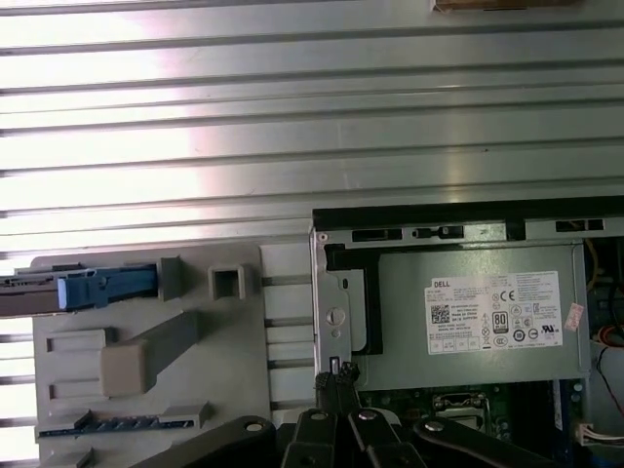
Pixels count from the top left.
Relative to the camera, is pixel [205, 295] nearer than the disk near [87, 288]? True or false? false
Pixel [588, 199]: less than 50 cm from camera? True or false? true
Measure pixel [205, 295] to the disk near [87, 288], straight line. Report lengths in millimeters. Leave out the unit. 148
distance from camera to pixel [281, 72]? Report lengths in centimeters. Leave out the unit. 37.6
